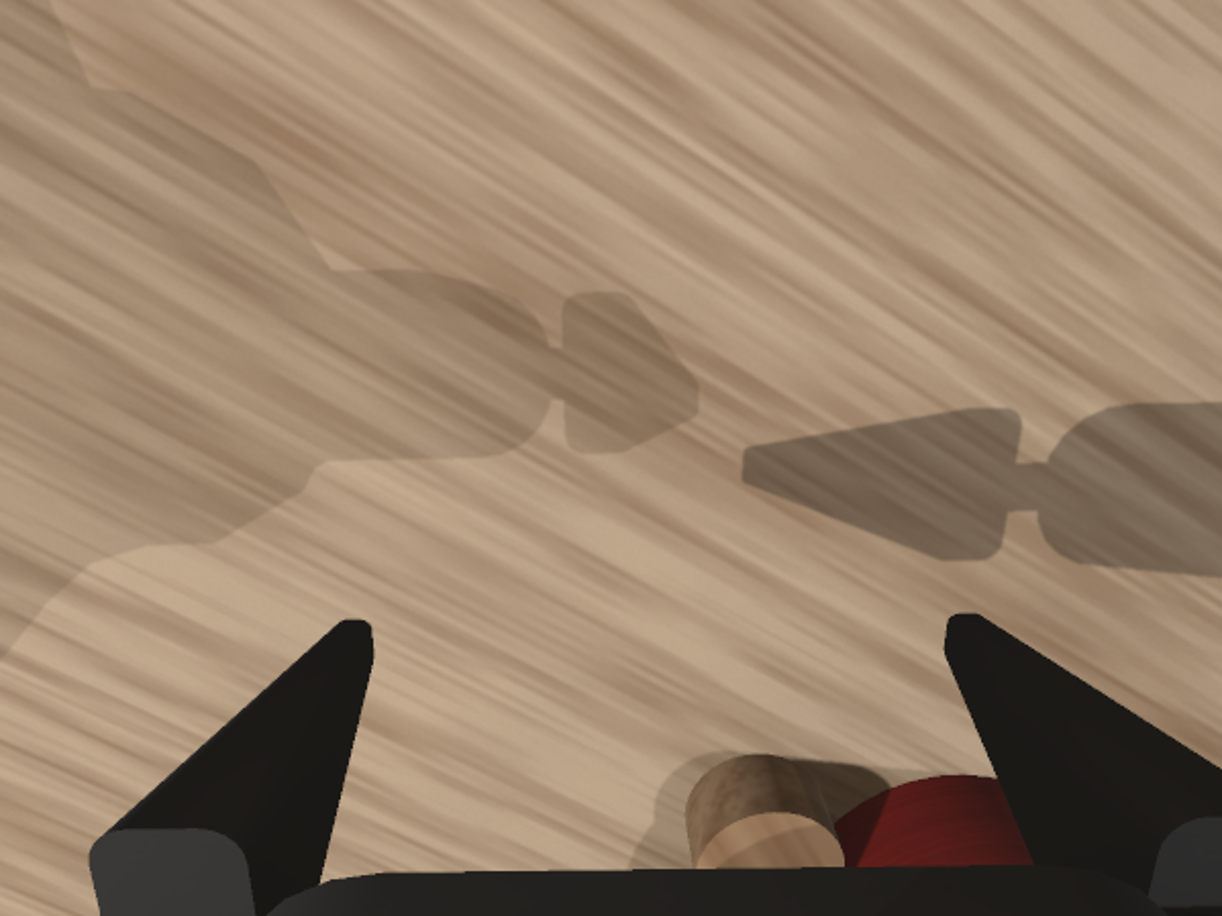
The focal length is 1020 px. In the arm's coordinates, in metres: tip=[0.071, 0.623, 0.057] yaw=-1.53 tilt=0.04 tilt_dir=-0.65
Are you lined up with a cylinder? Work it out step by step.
Cylinder: pixel (759, 817)
Where the gripper would land: (625, 444)
Offset right in the picture ≈ 0.028 m
Offset up in the picture ≈ -0.080 m
Picture right, in the arm's axes = (cos(yaw), sin(yaw)) = (cos(-1.53), sin(-1.53)) = (0.041, -0.999)
Picture up, in the arm's axes = (-sin(yaw), cos(yaw)) = (0.999, 0.041)
Move = offset right × picture right + offset up × picture up = 0.028 × (0.041, -0.999) + (-0.080) × (0.999, 0.041) = (-0.079, -0.031) m
New position = tip + move = (0.071, 0.623) + (-0.079, -0.031) = (-0.008, 0.592) m
Length of the move = √((-0.079)² + (-0.031)²) = 0.085 m
Lined up (within 0.02 m)? 0.085 ≥ 0.02, so no
